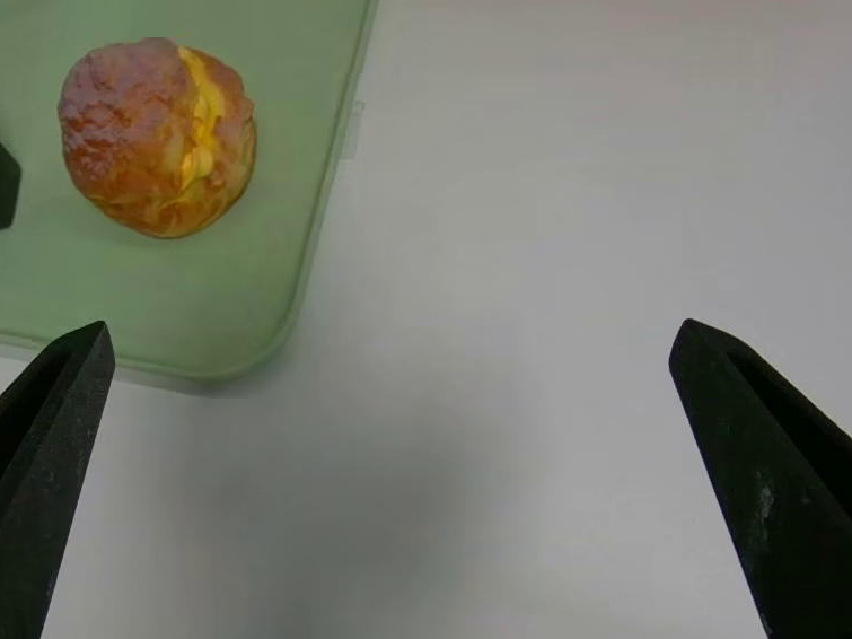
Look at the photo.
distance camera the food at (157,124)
26.2 centimeters.
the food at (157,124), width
Something like 7.4 centimeters.
